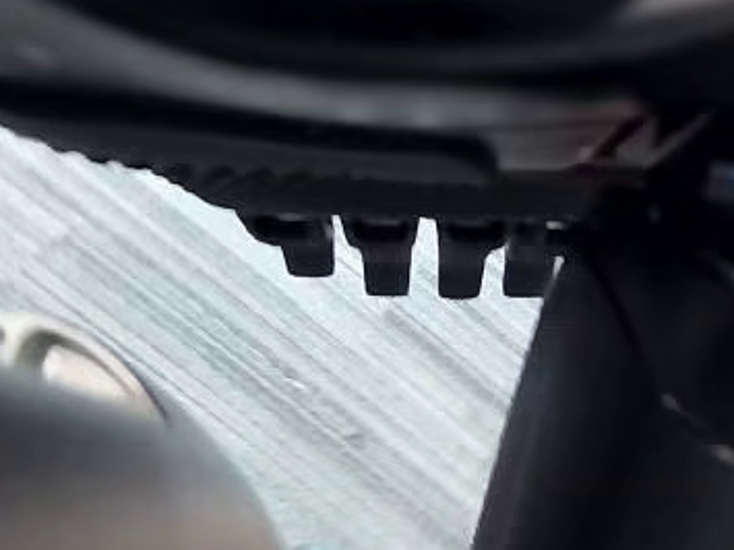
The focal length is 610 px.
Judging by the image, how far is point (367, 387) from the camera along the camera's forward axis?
631 mm

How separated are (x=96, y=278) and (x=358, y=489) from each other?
32.0cm

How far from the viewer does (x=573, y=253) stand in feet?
0.215

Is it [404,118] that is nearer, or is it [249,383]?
[404,118]

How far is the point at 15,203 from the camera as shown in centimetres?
62.2

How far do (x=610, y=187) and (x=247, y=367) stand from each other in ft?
1.893

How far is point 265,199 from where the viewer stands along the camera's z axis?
8.7cm

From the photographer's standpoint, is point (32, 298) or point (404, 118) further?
point (32, 298)

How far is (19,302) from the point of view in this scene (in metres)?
0.594

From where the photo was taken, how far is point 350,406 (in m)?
0.623

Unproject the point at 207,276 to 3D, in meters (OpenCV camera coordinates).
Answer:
(-0.155, 0.002, 0.632)

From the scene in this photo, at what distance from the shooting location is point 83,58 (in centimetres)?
5.9

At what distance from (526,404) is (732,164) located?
3.3cm

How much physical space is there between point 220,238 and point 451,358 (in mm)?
270

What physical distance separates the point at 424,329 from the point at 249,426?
8.03 inches

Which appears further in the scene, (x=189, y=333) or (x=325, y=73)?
(x=189, y=333)

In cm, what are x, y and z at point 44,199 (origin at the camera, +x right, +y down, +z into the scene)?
(-30.1, -6.9, 62.6)

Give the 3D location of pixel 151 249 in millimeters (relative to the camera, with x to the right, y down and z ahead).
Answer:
(-206, -24, 630)

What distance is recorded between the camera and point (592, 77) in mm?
51

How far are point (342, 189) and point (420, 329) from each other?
22.99 inches

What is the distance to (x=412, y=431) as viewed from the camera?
62.7 cm
